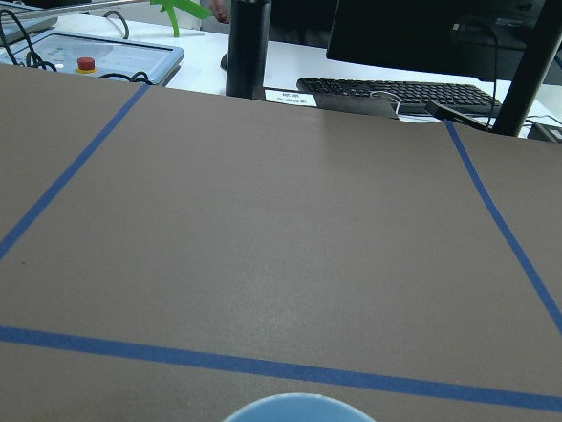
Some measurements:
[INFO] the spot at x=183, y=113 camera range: 52.1 centimeters
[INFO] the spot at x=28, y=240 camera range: 31.6 centimeters
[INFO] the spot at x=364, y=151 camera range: 50.1 centimeters
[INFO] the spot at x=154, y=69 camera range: 81.3 centimeters
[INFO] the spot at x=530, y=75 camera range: 61.3 centimeters
